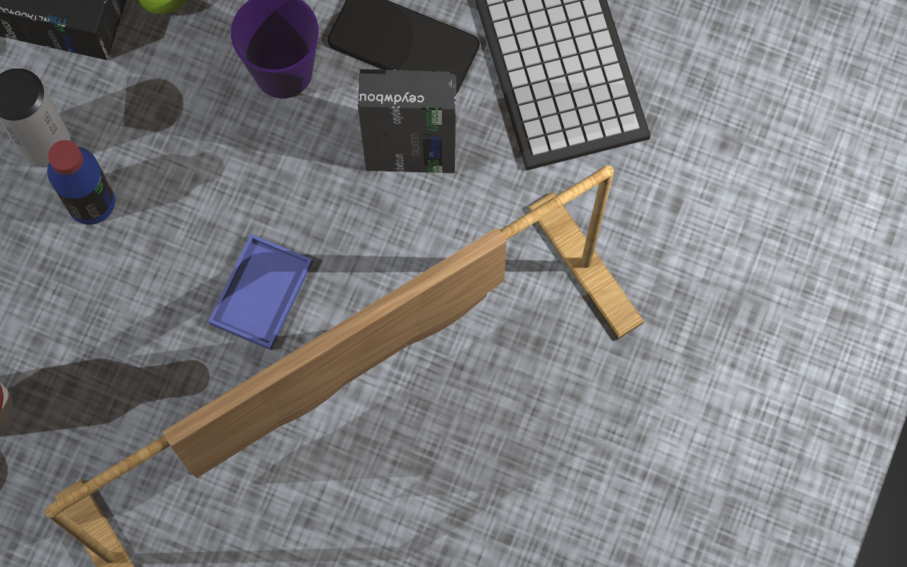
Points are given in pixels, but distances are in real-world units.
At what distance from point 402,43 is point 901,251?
54.6cm

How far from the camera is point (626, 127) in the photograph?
1.822 m

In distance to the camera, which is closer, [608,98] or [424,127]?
[424,127]

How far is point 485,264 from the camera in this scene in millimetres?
1536

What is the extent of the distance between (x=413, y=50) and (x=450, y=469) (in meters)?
0.435

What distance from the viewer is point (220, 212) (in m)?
1.813

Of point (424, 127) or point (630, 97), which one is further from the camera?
point (630, 97)

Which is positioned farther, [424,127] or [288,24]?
[288,24]

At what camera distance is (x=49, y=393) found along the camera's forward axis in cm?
175.9

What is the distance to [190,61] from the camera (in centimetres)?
186.0

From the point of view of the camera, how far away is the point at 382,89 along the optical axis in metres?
1.667

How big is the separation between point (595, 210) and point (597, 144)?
0.688 feet

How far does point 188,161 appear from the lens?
71.99 inches

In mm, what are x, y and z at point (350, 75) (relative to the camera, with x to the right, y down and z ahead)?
(-106, -213, 1856)

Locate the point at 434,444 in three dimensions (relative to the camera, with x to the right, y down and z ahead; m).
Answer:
(-0.019, 0.155, 1.746)

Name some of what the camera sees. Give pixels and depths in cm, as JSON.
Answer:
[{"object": "phone", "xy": [402, 39], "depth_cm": 185.9}, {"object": "cup", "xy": [276, 44], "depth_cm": 185.7}]

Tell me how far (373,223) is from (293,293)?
0.109m

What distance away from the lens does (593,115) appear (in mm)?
1826
